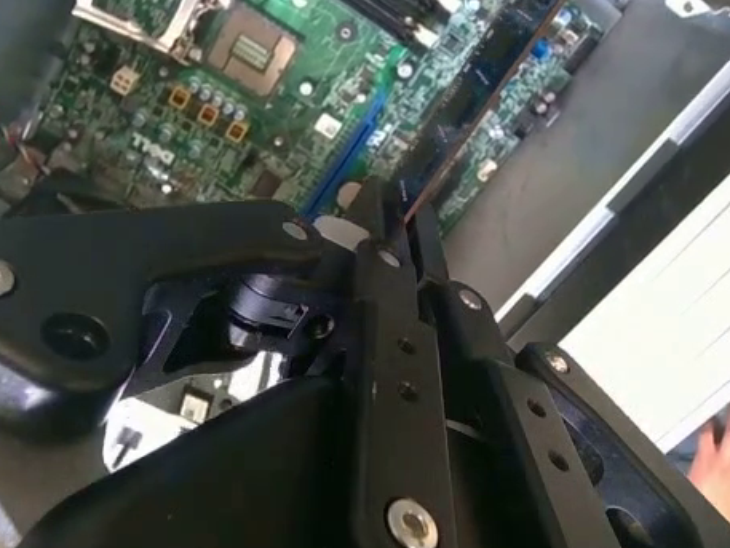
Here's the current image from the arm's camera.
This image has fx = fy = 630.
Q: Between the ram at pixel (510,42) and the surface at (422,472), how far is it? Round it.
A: 0.11 metres
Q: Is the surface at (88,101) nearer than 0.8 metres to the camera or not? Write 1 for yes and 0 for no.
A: 1
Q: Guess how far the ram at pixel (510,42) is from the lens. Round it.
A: 0.14 metres
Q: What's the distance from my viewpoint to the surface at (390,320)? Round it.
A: 0.10 metres
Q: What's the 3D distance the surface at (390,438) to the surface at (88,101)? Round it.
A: 0.35 metres
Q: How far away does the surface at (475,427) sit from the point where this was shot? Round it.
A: 0.09 metres
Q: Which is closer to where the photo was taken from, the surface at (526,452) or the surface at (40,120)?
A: the surface at (526,452)
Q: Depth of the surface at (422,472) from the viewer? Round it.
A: 0.07 metres
